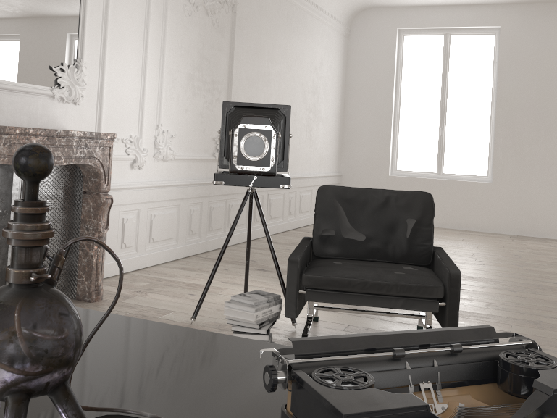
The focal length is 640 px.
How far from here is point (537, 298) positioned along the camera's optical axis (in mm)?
5777

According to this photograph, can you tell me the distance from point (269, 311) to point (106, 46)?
284 centimetres

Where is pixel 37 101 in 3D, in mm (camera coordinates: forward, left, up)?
(4639, 1760, 781)

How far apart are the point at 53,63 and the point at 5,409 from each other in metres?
4.55

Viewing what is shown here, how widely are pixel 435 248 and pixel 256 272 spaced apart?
2.27 metres

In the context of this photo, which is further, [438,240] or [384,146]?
[384,146]

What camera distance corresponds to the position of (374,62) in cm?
1125

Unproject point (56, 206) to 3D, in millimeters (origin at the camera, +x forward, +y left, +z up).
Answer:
(4814, 1653, 20)

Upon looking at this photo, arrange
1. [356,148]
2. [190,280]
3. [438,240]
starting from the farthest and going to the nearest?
1. [356,148]
2. [438,240]
3. [190,280]

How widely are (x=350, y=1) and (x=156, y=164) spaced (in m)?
5.88

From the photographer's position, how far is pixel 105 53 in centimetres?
522

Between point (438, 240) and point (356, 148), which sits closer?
point (438, 240)

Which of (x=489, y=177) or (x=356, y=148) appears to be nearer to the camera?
(x=489, y=177)

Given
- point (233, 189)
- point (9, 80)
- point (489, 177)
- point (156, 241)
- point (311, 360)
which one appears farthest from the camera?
point (489, 177)

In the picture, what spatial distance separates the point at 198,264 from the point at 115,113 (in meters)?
1.79

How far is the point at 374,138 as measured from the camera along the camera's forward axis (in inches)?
447

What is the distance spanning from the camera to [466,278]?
654 centimetres

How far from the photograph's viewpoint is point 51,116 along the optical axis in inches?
189

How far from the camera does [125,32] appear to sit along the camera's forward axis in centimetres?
548

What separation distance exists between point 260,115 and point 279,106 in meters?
0.20

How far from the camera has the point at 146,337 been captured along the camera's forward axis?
1.07 metres

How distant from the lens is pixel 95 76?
5.20 meters

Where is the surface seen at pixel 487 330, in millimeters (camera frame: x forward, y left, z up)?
(840, -268, -155)
